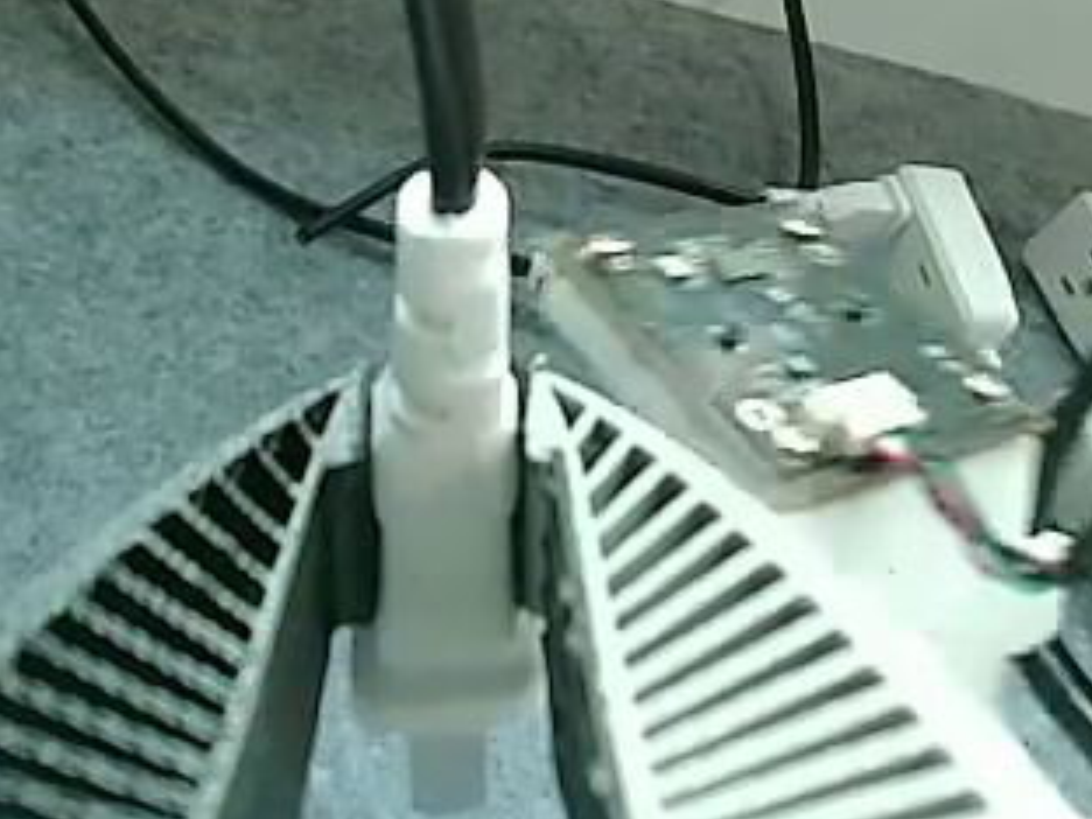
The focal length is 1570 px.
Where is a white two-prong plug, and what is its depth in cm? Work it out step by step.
Location: (446, 551)
Edges: (372, 491), (512, 491)
Size in pixels = 512 − 372 = 140 px
True size ≈ 1.1 cm
Depth = focal length × true size ÷ size in pixels = 1570 × 1.1 ÷ 140 = 12.3 cm
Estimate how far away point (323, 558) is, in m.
0.122
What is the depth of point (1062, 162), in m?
0.496
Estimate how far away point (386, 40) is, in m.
0.408
